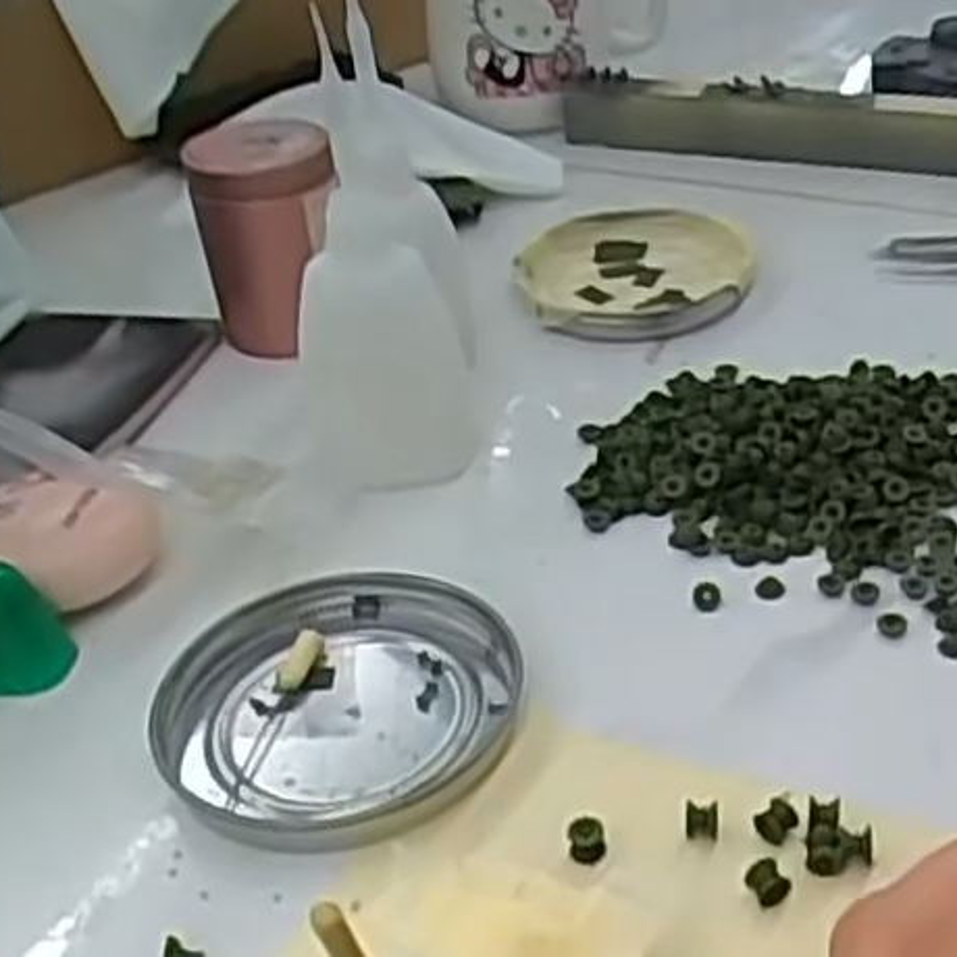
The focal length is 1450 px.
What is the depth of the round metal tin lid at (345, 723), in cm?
32.7
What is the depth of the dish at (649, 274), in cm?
49.9
